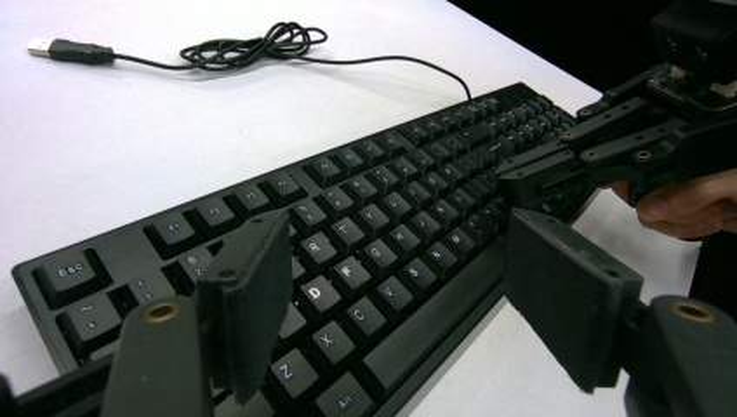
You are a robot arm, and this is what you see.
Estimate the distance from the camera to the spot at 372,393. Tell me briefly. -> About 0.143 metres.
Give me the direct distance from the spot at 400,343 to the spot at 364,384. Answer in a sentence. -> I get 0.023 metres.
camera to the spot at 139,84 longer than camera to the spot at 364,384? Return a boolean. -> True
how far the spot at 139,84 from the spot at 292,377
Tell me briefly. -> Best guess: 0.225 metres.
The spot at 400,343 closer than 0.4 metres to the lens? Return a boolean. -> True
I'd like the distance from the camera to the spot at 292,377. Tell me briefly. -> Approximately 0.133 metres.
